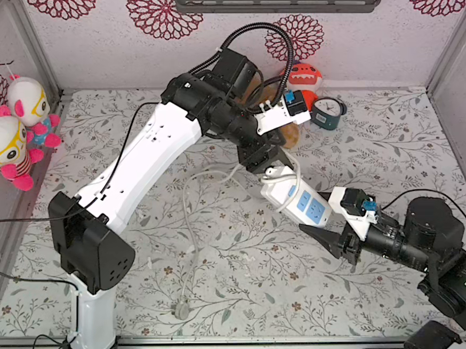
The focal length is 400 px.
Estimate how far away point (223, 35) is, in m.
1.137
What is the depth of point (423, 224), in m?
0.526
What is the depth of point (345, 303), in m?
0.842
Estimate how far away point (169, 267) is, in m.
0.890
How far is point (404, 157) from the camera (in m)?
1.084
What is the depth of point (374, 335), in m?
0.802
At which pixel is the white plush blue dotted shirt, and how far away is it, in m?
(29, 101), 0.949 m
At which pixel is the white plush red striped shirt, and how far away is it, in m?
(0, 143), 0.862 m
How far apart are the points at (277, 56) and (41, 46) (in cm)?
69.1
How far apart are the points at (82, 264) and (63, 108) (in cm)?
82.2
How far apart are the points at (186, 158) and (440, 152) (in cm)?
69.5
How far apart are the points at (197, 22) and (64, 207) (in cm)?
74.6
